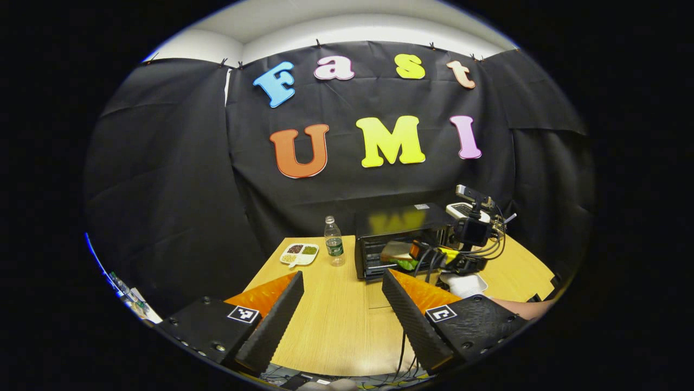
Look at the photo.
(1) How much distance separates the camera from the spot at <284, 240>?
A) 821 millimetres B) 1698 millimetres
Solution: A
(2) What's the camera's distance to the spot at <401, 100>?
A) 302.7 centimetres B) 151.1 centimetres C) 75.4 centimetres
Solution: C
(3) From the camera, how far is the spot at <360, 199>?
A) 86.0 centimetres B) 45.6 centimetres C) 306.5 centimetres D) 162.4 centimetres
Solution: A
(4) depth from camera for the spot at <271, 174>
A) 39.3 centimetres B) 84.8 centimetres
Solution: B
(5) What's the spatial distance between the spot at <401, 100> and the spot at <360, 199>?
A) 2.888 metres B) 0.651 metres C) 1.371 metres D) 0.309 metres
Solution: B
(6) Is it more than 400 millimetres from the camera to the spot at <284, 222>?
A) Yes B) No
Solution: A
